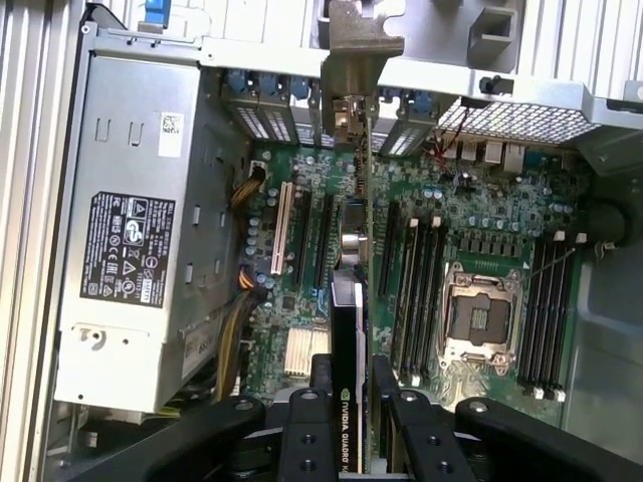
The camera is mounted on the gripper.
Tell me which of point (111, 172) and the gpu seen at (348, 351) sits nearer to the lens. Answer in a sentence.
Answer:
Point (111, 172) and the gpu seen at (348, 351) differ in depth, and the closer of them is the gpu seen at (348, 351).
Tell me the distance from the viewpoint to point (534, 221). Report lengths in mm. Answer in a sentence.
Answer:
From the viewpoint of this photo, point (534, 221) is 374 millimeters away.
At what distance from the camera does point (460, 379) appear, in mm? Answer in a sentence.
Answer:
In camera coordinates, point (460, 379) has a depth of 377 millimeters.
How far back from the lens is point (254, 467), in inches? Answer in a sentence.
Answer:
Relative to the camera, point (254, 467) sits at a depth of 4.0 inches.
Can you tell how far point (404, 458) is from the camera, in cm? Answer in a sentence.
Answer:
In camera coordinates, point (404, 458) has a depth of 9.0 centimeters.
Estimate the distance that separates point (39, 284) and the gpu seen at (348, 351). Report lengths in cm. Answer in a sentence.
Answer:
A straight line from point (39, 284) to the gpu seen at (348, 351) would be 38.7 centimeters long.
